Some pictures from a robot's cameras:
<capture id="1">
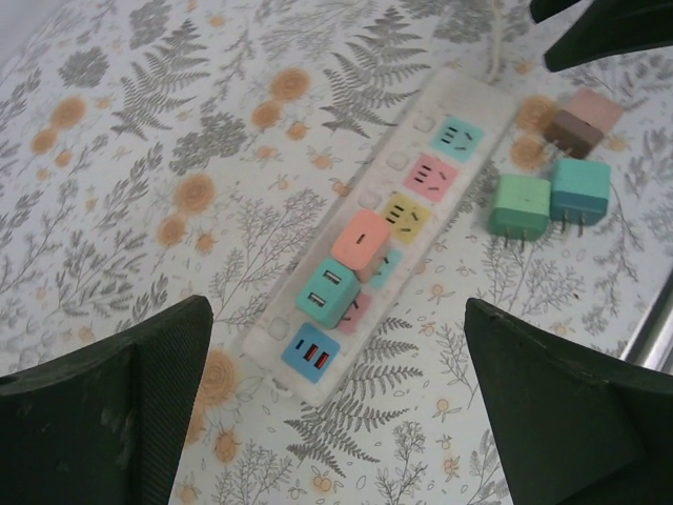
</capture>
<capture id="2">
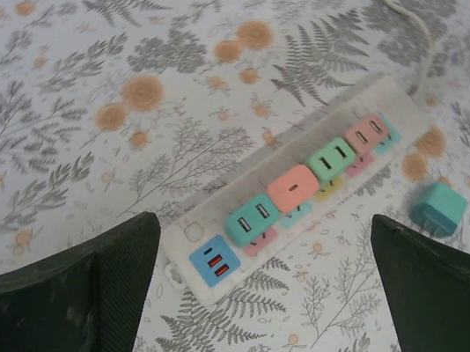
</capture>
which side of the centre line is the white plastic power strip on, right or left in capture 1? right
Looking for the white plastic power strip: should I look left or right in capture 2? right
